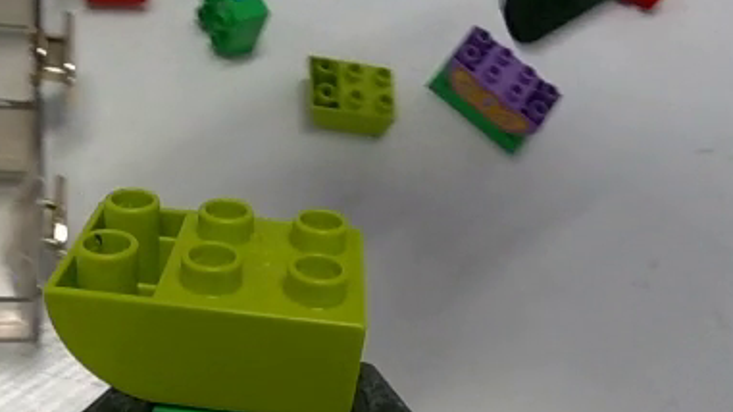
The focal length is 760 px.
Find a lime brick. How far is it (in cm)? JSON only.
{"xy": [210, 307], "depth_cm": 10.9}
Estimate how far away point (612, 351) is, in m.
0.41
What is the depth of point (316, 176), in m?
0.39
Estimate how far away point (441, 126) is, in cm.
42.5
